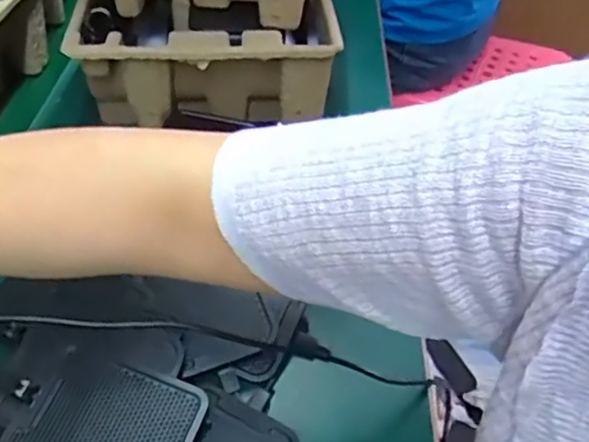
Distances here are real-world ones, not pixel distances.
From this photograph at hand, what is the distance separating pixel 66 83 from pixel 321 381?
0.390 meters

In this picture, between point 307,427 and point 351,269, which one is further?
point 307,427

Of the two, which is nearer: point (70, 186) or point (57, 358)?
point (70, 186)

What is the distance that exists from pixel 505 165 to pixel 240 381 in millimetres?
243

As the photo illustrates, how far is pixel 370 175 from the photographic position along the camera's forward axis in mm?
261

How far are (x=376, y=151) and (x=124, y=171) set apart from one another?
114 mm

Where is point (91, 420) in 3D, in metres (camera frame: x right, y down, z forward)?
(-0.116, 0.112, 0.369)

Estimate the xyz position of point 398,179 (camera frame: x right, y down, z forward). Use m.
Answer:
(0.040, -0.016, 0.254)

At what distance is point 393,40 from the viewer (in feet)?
3.309

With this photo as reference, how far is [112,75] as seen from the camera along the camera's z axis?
1.763 ft

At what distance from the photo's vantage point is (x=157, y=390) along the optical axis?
1.240ft

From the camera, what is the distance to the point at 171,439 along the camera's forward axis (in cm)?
36.5

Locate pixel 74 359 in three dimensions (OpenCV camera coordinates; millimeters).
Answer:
(-131, 83, 386)

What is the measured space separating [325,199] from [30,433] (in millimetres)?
226

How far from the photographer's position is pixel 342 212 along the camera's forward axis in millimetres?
265

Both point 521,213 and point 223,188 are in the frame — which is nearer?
point 521,213

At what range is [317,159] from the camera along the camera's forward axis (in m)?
0.272

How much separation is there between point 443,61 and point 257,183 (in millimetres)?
833

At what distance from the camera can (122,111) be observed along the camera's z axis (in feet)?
1.947

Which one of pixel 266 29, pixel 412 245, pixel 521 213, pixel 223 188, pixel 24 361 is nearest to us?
pixel 521 213

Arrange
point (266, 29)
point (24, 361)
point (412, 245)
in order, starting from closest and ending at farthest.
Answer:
point (412, 245) < point (24, 361) < point (266, 29)

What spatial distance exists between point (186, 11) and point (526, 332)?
16.72 inches

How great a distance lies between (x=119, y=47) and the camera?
1.639 ft
